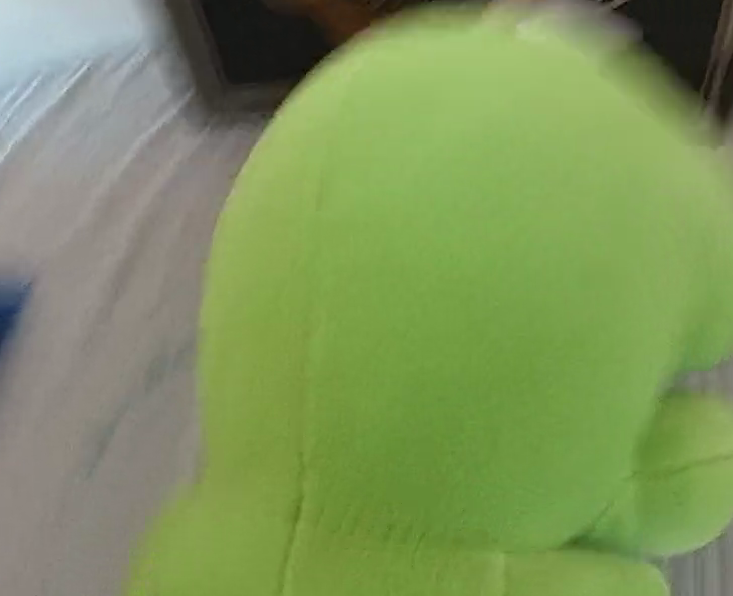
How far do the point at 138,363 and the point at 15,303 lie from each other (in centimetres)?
9.5

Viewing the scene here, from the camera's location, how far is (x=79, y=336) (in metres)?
0.272

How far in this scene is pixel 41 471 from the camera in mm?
232

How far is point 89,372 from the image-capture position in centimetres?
25.9

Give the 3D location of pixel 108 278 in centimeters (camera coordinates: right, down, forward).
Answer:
(-12.8, -1.5, 29.1)

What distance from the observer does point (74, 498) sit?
22.4cm

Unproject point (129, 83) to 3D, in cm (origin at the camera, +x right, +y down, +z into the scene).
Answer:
(-16.7, -16.2, 40.6)

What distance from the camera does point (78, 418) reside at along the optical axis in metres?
0.246

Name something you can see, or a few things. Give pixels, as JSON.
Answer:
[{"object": "green plush toy", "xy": [467, 378]}]

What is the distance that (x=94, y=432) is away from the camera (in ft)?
0.791

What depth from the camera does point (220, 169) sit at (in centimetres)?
33.2

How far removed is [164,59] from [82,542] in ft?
1.138

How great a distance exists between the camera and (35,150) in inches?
14.70

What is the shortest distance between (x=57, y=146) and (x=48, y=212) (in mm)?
68

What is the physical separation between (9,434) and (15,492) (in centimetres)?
2.9
